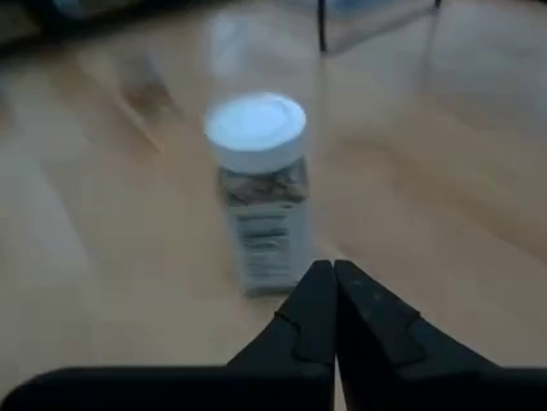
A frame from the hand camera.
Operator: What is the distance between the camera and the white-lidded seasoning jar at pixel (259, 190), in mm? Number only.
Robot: 188
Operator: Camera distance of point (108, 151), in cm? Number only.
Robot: 34.9
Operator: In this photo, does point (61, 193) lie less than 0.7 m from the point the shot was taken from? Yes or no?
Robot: yes
